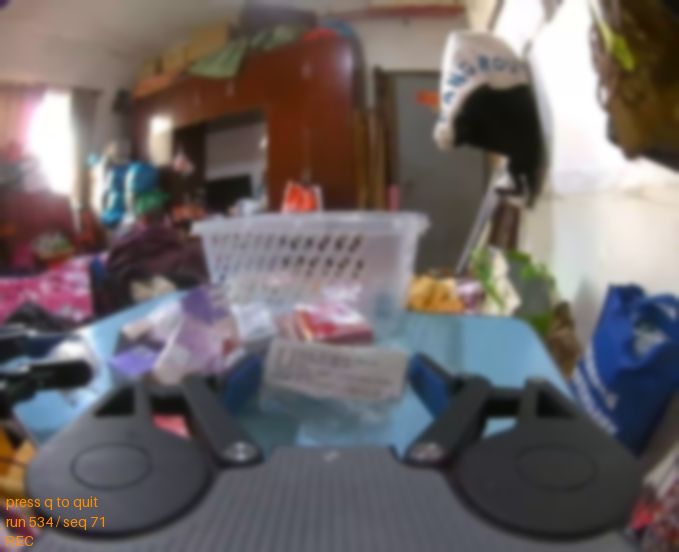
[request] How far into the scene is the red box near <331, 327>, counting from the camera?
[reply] around 201 mm
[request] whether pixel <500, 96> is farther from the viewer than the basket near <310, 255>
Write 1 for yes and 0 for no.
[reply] 1
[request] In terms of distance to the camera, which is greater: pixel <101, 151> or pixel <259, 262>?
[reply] pixel <101, 151>
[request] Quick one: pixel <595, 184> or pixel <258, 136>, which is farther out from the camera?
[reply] pixel <258, 136>
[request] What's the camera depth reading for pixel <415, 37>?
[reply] around 2343 mm
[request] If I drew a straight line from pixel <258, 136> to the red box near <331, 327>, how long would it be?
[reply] around 3251 mm
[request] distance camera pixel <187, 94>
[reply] around 2593 mm
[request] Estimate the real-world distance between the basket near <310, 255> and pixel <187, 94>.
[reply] around 3349 mm
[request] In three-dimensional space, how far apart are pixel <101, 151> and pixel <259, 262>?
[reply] around 4009 mm
